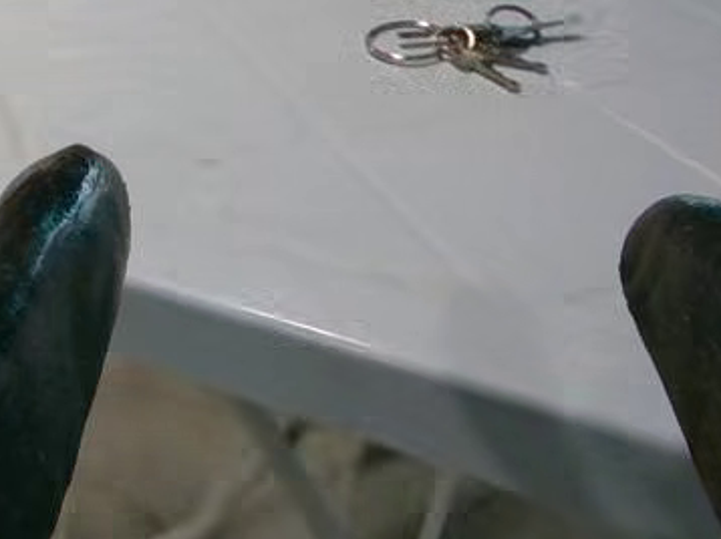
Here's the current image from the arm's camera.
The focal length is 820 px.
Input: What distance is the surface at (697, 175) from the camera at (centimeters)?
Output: Its depth is about 28.7 centimeters.
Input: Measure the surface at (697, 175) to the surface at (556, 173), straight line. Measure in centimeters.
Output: roughly 4.8 centimeters
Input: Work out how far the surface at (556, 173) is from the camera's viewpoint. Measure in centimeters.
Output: It's 28.6 centimeters away.
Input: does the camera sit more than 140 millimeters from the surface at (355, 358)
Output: yes
